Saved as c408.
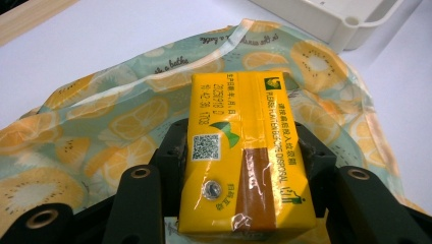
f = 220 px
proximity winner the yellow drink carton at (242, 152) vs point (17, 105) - The yellow drink carton at (242, 152).
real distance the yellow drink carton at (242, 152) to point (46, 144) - 14.2cm.
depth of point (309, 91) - 16.3cm.
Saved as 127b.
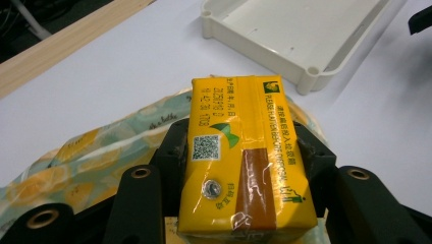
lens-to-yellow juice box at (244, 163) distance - 7.8cm.
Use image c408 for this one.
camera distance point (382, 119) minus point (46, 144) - 4.9cm.
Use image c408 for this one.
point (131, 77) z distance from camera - 15.4cm.
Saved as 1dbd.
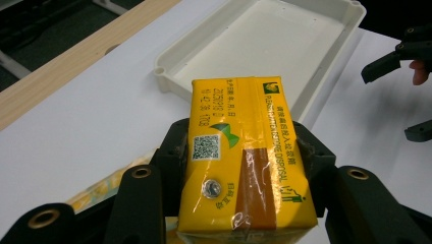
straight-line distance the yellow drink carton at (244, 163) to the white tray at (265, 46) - 33.3cm.
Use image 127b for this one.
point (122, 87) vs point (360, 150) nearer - Point (360, 150).
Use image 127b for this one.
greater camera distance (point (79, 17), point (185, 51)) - Point (79, 17).
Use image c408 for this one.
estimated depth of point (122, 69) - 15.4cm.
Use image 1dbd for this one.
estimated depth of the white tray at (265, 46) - 37.0cm.
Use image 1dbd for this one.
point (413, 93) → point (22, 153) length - 52.7cm.
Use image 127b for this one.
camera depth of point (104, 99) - 27.5cm.
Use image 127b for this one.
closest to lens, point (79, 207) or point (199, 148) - Point (199, 148).
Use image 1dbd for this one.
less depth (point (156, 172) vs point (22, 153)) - Point (156, 172).
